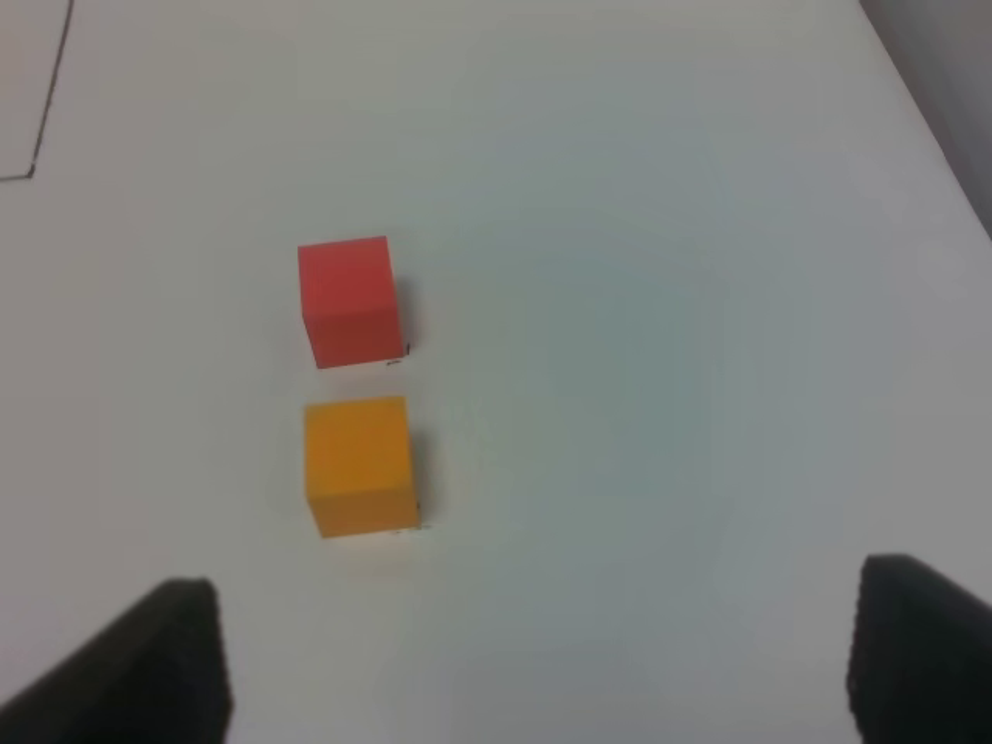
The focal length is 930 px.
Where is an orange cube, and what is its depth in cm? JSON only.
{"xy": [360, 465], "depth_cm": 35.4}
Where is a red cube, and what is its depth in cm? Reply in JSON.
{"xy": [346, 278], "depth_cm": 40.3}
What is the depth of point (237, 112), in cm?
52.6
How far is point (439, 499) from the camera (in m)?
0.388
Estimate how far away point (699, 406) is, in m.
0.410
